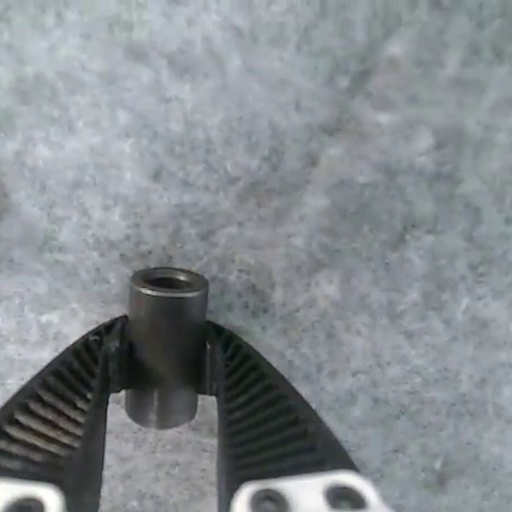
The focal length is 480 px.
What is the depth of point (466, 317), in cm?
12.6
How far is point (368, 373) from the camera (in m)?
0.130
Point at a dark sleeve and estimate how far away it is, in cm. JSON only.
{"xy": [166, 304], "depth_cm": 10.6}
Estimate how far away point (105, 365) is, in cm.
10.7
